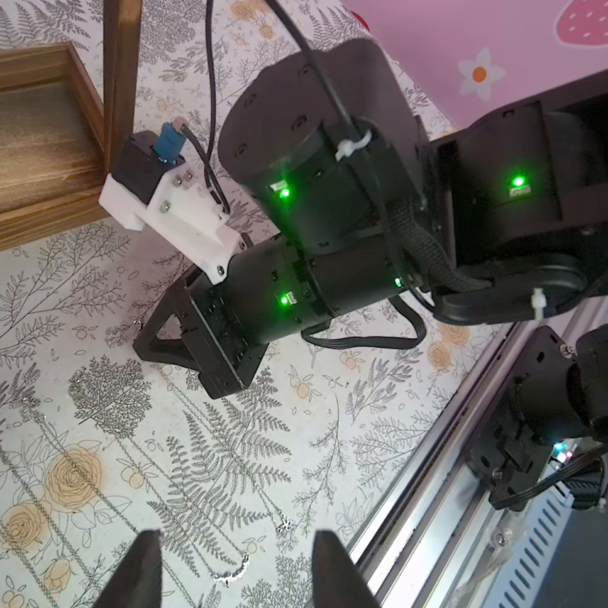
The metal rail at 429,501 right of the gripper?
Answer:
yep
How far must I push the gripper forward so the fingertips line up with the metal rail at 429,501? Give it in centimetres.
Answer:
Roughly 19.8 cm ahead of the tips.
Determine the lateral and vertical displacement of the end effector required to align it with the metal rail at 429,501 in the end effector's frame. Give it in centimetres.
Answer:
Move the gripper 16.2 cm to the right and 22.6 cm down.
